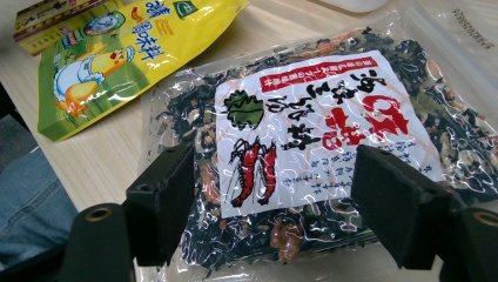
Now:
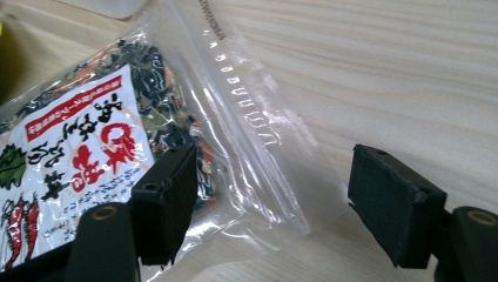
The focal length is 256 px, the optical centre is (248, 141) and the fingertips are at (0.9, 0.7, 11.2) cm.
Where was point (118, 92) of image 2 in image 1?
[375, 69]
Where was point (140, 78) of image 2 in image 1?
[397, 63]
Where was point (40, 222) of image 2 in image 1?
[278, 169]
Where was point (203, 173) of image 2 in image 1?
[493, 166]
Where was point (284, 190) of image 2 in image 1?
out of view
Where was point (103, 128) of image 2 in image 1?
[366, 97]
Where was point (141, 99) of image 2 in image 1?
[404, 81]
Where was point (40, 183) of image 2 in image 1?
[282, 132]
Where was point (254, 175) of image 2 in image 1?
out of view
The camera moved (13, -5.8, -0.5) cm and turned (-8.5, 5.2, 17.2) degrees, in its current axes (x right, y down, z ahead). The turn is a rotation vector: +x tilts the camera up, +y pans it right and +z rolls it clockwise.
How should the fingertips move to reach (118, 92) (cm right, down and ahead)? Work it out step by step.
In image 1: (375, 69)
Lens distortion: small
Corrected for the turn = (375, 69) rotated by (8.5, -5.2, -17.2) degrees = (322, -3)
Parallax in x = 322 - 118 = 204 px
Pixels from centre = 322 - 248 = 74 px
Depth = (focal length · move right - pixels from centre · move ahead) / parallax = (256 · 13 - 74 · (-0.5)) / 204 = (3328 - (-37)) / 204 = 3365 / 204 = 16.5 cm
Right of the camera = (x - centre x) · depth / focal length = (118 - 248) · 16.5 / 256 = -8.4 cm
Down from the camera = (y - centre y) · depth / focal length = (92 - 141) · 16.5 / 256 = -3.2 cm
Offset = (right, down, depth) - fingertips = (-8.4, -3.2, 16.5) - (0.9, 0.7, 11.2) = (-9.3, -3.9, 5.3) cm
Between the fingers? no
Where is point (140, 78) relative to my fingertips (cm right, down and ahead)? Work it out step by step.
In image 1: (397, 63)
Lens distortion: small
Corrected for the turn = (397, 63) rotated by (8.5, -5.2, -17.2) degrees = (341, -15)
Parallax in x = 341 - 140 = 201 px
Pixels from centre = 341 - 248 = 93 px
Depth = (focal length · move right - pixels from centre · move ahead) / parallax = (256 · 13 - 93 · (-0.5)) / 201 = (3328 - (-46.5)) / 201 = 3374.5 / 201 = 16.8 cm
Right of the camera = (x - centre x) · depth / focal length = (140 - 248) · 16.8 / 256 = -7.1 cm
Down from the camera = (y - centre y) · depth / focal length = (78 - 141) · 16.8 / 256 = -4.1 cm
Offset = (right, down, depth) - fingertips = (-7.1, -4.1, 16.8) - (0.9, 0.7, 11.2) = (-8.0, -4.8, 5.6) cm
Between the fingers? no
